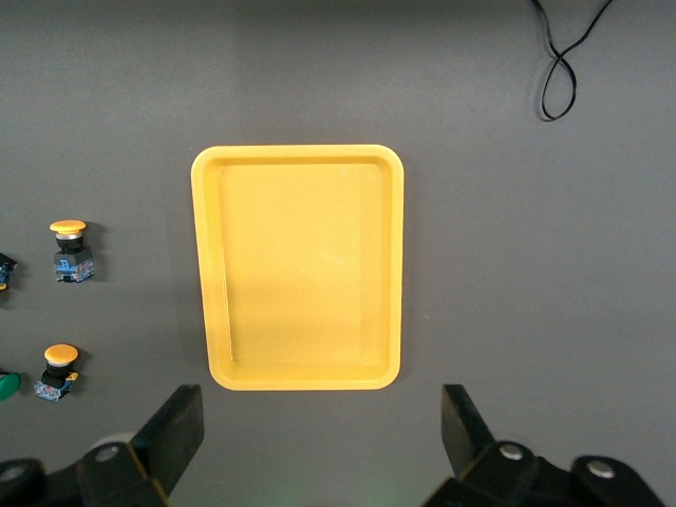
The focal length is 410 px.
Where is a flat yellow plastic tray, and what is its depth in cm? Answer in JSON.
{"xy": [297, 162], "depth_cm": 52.5}
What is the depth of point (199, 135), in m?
0.525
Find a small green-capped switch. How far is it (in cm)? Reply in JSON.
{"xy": [6, 385], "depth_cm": 58.4}
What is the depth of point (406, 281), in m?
0.567
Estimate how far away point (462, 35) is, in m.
0.496
